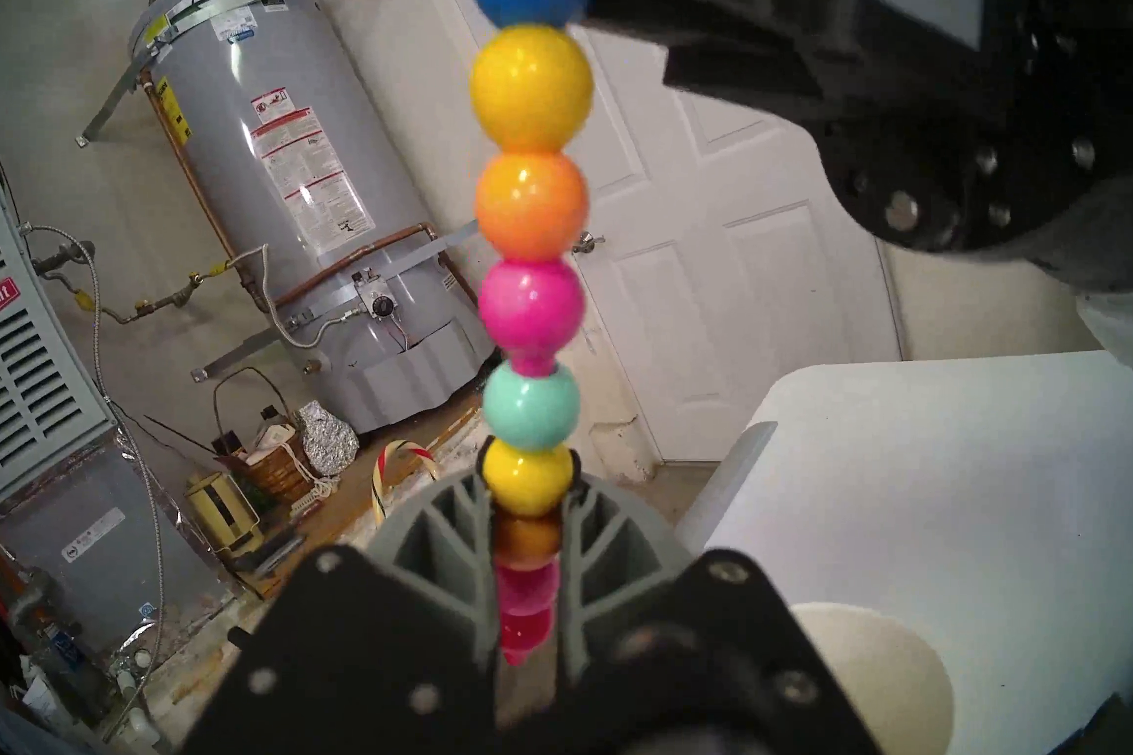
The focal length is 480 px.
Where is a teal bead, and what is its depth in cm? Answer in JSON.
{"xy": [531, 412], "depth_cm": 10.1}
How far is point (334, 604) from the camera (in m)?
0.069
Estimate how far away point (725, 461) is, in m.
0.438
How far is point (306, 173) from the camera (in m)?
1.247
